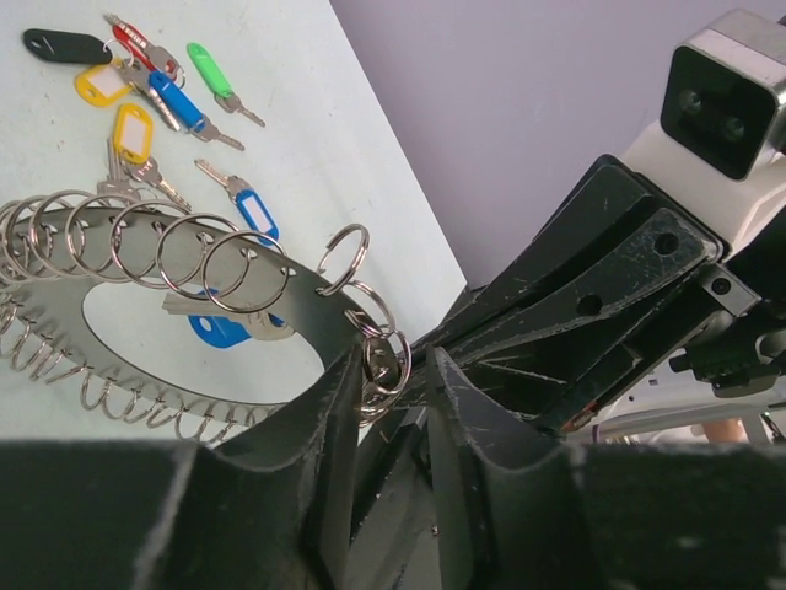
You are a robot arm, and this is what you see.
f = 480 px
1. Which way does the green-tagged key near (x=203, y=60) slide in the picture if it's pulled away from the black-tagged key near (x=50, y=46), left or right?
Right.
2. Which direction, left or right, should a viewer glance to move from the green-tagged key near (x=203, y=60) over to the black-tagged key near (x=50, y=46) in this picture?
Left.
